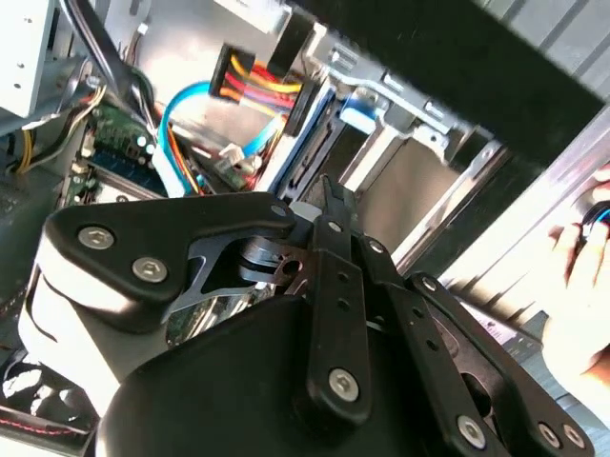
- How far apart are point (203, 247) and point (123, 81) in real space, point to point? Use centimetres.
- I get 17.6 centimetres.
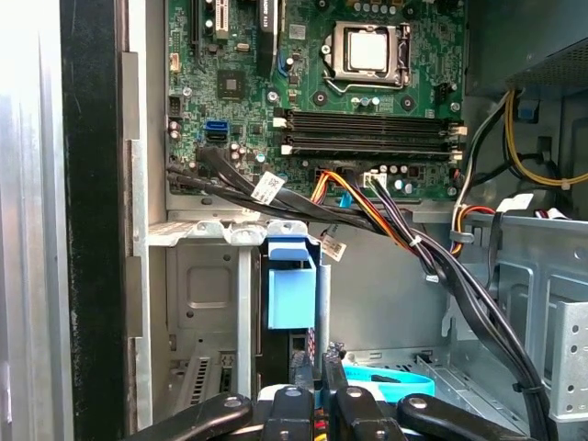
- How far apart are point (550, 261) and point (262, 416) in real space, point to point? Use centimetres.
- I get 20.8 centimetres.
